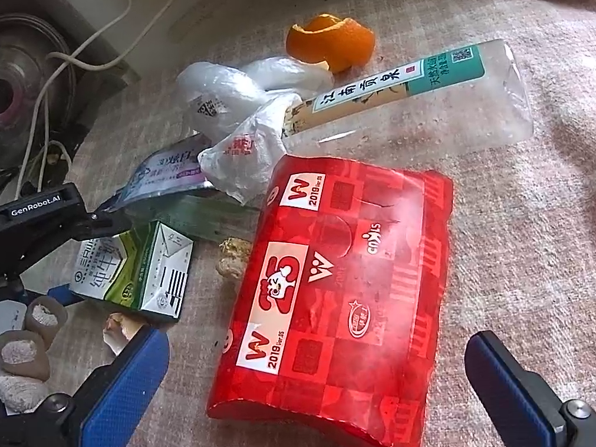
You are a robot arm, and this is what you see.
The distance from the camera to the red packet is 14 centimeters.
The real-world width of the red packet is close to 9 centimeters.
